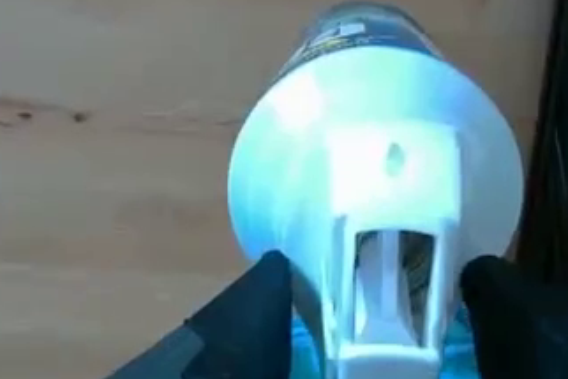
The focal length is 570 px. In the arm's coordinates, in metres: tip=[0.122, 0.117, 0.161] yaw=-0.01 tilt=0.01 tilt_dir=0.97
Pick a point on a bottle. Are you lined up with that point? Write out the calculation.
Bottle: pixel (373, 182)
Spot straight below the gripper: (396, 280)
Error right in the image ~ -0.006 m
Error up in the image ~ 0.026 m
Image right, in the arm's axes = (cos(yaw), sin(yaw)) = (cos(-0.01), sin(-0.01)) = (1.000, -0.010)
Image up, in the arm's axes = (-sin(yaw), cos(yaw)) = (0.010, 1.000)
Move = error right * image right + error up * image up = -0.006 * (1.000, -0.010) + 0.026 * (0.010, 1.000) = (-0.006, 0.026) m
Target = tip + move = (0.122, 0.117) + (-0.006, 0.026) = (0.116, 0.143) m
Length of the move = sqrt((-0.006)**2 + 0.026**2) = 0.027 m
Lined up (within 0.02 m)? 0.027 >= 0.02, so no
